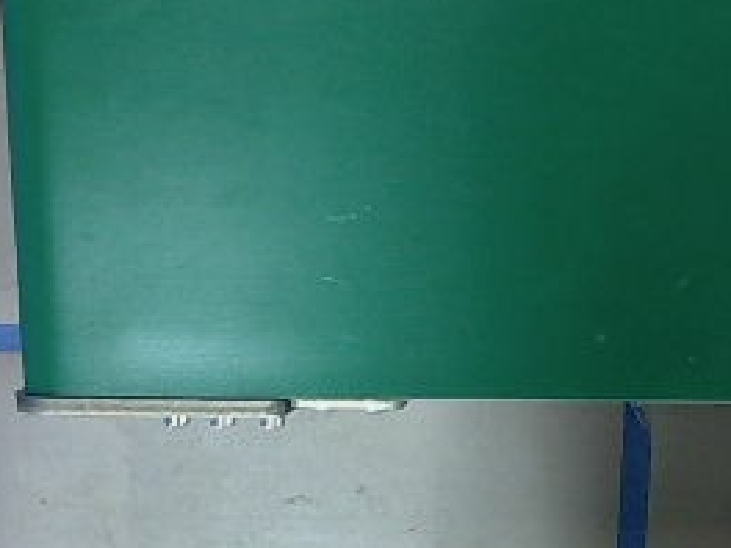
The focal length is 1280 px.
(1) In this picture, how far from the camera is point (148, 294)?
Solution: 38.4 cm
(2) Assess if point (535, 275) is at a larger distance from the camera than point (679, 422). (Y/N)
Solution: N
(3) What's the straight distance from point (535, 275) over to point (599, 178)?
Solution: 3.3 cm
(4) Could you estimate how far point (305, 341) is from the camera?
Solution: 37.9 cm
